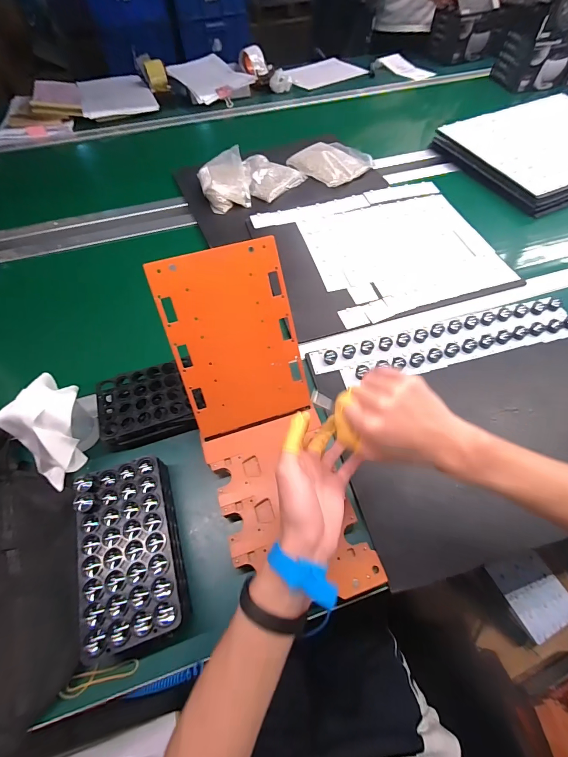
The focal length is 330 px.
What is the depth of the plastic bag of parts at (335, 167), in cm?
84.5
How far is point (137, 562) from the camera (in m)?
0.369
